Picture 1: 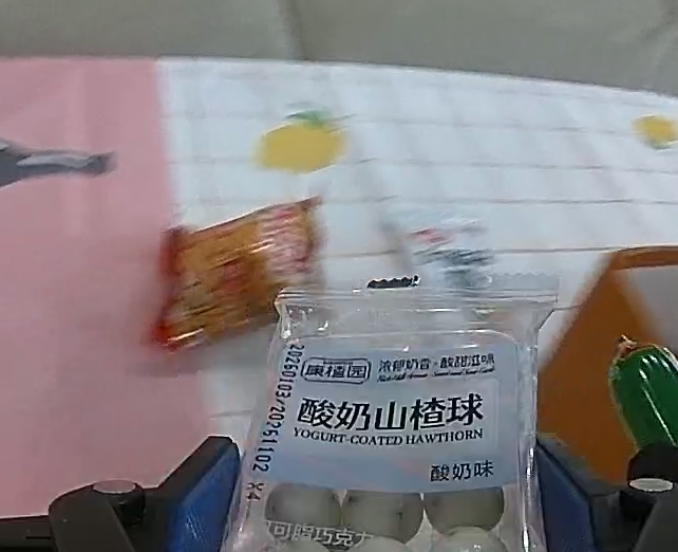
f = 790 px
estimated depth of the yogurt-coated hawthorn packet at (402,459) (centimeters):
14.0
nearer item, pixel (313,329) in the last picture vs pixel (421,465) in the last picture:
pixel (421,465) in the last picture
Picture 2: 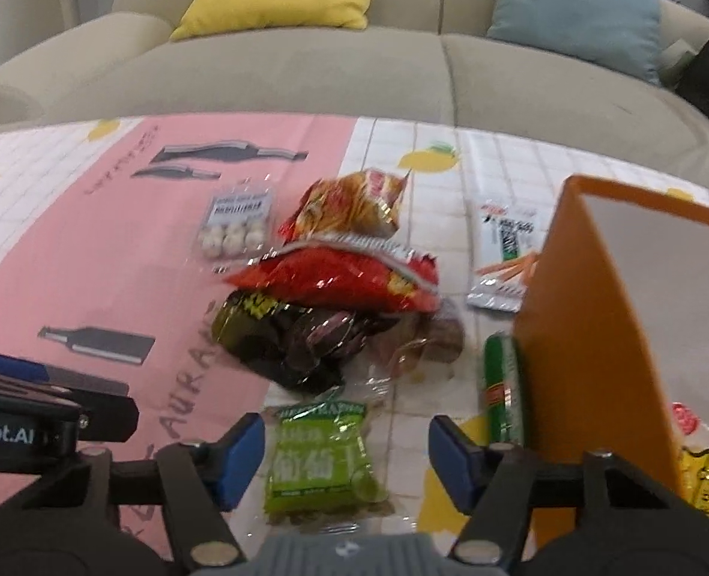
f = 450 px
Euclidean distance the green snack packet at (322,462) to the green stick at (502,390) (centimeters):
10.6
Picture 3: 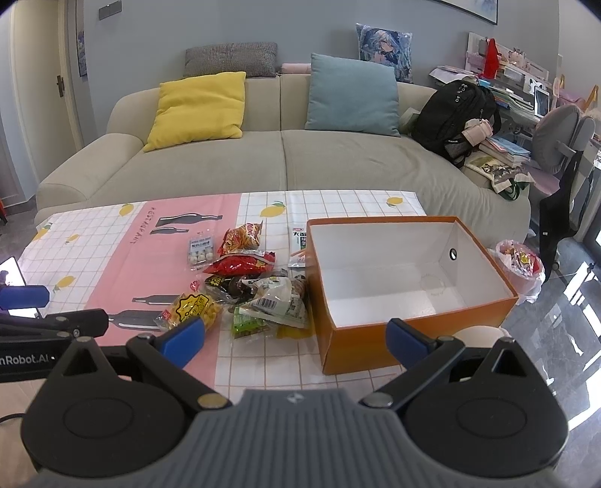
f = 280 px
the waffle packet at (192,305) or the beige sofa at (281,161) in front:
waffle packet
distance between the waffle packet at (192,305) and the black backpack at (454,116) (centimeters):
120.4
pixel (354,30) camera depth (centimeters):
117.0
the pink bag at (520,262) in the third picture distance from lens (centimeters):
78.6
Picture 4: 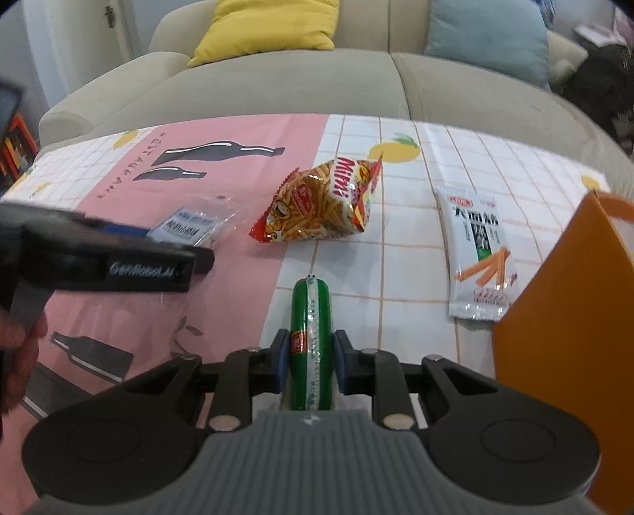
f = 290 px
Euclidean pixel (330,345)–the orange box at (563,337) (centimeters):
10.4
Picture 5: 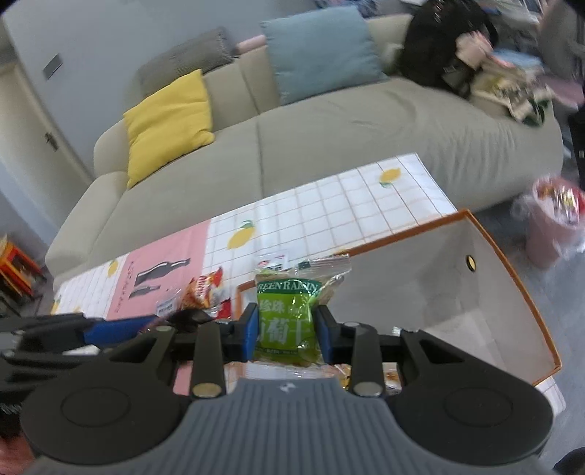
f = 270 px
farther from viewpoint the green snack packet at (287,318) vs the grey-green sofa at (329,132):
grey-green sofa
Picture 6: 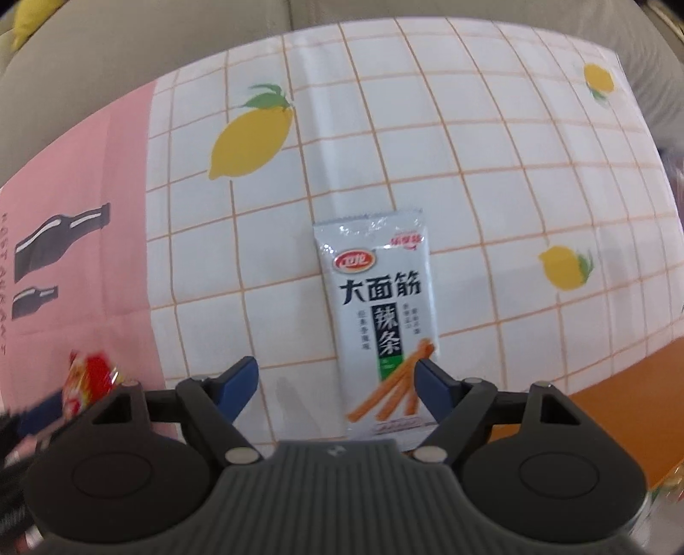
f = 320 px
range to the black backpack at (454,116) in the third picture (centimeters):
96.5
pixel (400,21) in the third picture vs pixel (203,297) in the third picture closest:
pixel (203,297) in the third picture
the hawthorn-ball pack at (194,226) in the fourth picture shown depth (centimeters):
21.4
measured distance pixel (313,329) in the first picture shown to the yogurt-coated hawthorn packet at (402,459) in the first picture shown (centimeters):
3.6
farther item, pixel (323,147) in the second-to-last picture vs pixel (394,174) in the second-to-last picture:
pixel (323,147) in the second-to-last picture
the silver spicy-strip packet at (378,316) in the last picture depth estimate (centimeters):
17.1
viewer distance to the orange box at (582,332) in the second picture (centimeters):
17.4
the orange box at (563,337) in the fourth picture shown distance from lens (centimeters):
8.9
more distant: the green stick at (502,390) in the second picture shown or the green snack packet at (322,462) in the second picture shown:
green stick
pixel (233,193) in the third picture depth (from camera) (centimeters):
76.2
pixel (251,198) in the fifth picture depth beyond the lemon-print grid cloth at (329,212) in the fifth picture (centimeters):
14.3
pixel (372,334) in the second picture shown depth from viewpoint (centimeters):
24.2
